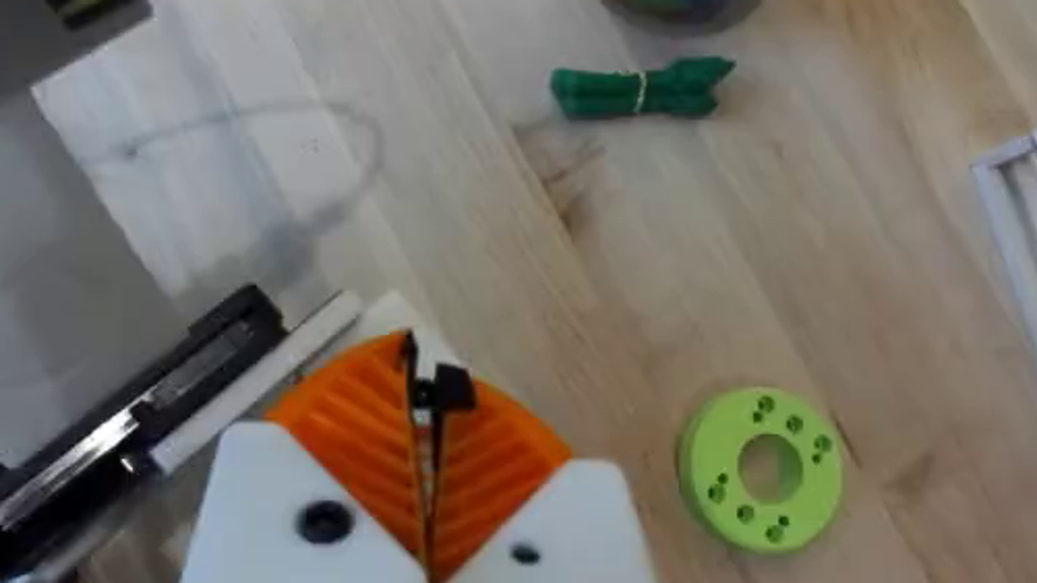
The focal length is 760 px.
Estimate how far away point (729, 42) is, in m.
0.47
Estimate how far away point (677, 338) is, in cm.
43.3
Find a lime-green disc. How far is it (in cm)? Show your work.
Position in the image: (748, 414)
Opposite edges: (760, 387), (760, 550)
Size in pixels = 550 - 387 = 163 px
Real size ≈ 8.7 cm
Distance = focal length * real size / size in pixels = 760 * 8.7 / 163 = 40.6 cm
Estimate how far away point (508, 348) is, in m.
0.42
